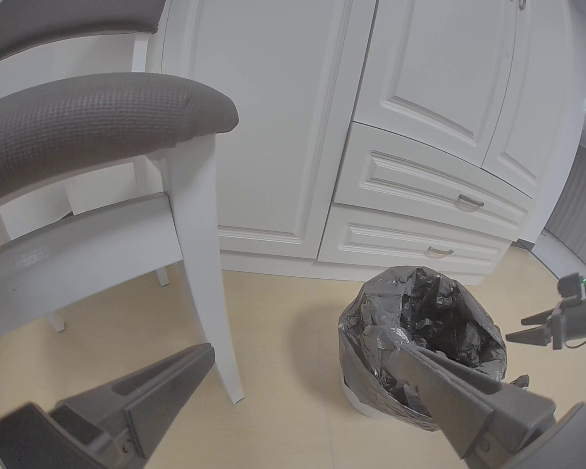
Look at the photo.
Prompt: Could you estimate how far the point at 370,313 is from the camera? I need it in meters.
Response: 0.226 meters

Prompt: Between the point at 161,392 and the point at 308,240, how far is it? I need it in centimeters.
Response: 49.0 centimeters

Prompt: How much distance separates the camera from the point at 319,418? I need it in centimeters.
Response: 28.5 centimeters

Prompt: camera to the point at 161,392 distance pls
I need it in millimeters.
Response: 50 millimeters

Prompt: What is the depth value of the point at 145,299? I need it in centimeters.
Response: 45.1 centimeters

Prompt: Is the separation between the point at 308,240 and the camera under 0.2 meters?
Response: No

